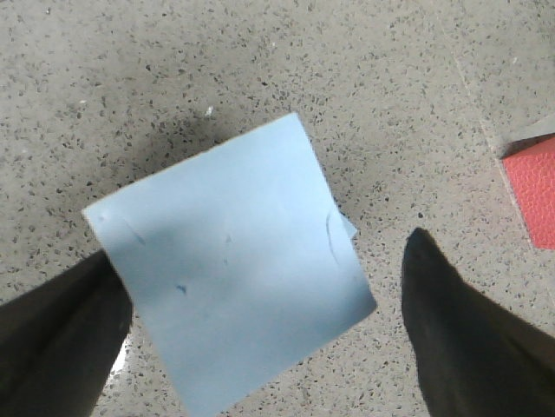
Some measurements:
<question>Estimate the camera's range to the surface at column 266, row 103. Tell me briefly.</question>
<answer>It's 23.4 centimeters away.</answer>
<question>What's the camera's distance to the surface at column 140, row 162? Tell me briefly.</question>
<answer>I'd say 21.6 centimeters.</answer>
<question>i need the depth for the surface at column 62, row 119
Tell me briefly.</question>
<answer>Maybe 20.9 centimeters.</answer>
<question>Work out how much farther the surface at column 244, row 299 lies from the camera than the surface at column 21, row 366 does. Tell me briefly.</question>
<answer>The gap is 4.1 centimeters.</answer>
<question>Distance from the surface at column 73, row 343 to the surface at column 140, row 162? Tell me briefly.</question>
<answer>They're about 14.7 centimeters apart.</answer>
